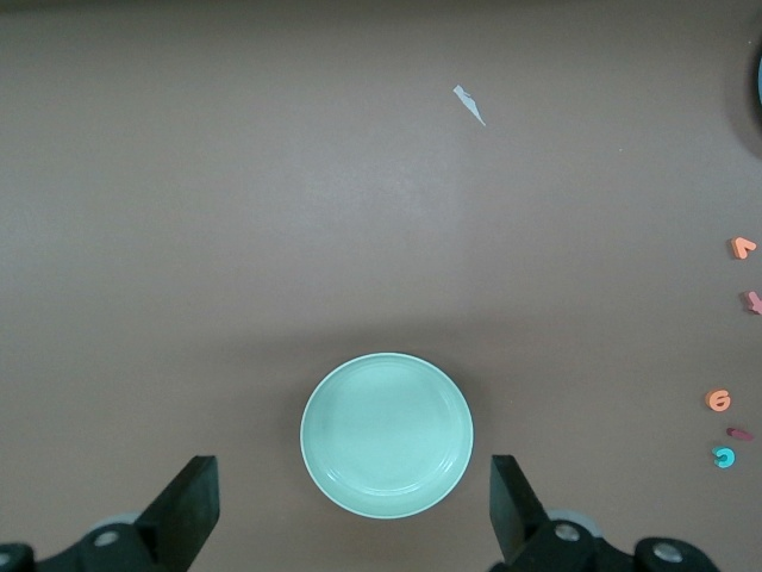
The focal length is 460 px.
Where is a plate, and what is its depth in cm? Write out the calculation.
Location: (387, 428)
Endpoints: (300, 435), (472, 435)
Size in the image = 472 - 300 = 172 px
True size ~ 19.6 cm
Distance = focal length * true size / size in the image = 460 * 19.6 / 172 = 52.4 cm
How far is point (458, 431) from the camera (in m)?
0.536
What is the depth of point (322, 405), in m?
0.531
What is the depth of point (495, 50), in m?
0.511
